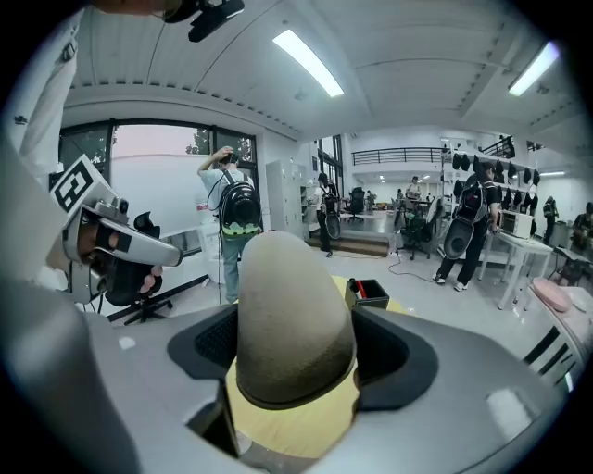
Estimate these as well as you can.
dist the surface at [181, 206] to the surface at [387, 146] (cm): 696
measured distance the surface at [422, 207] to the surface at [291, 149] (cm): 343
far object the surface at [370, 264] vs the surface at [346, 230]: surface at [346, 230]
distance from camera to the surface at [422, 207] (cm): 253
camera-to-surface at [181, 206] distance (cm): 185
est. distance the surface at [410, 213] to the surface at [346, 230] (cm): 152
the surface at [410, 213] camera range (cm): 253
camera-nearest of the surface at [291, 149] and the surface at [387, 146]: surface at [291, 149]
